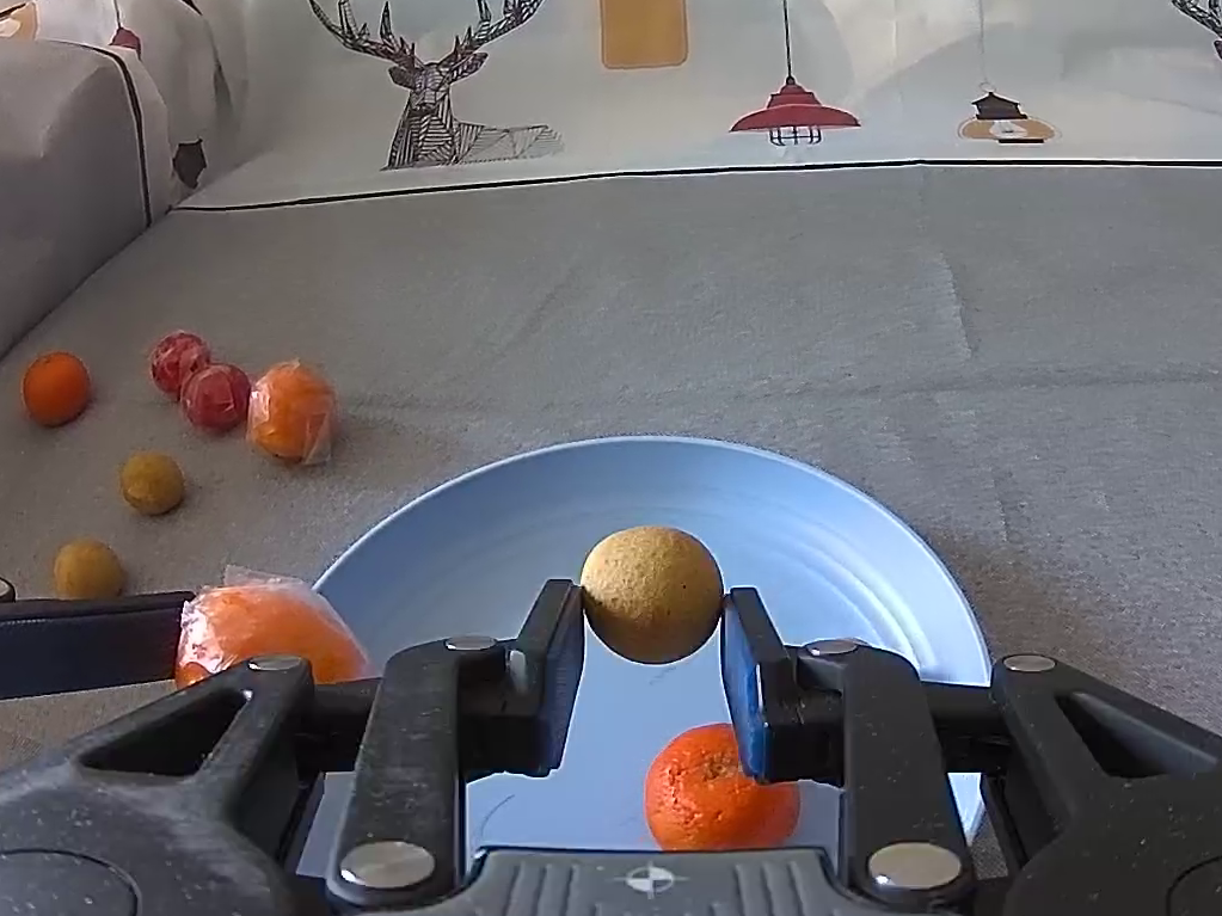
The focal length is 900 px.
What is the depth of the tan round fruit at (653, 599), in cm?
15.1
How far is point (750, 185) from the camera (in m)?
0.505
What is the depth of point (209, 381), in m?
0.367
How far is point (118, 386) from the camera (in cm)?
41.5
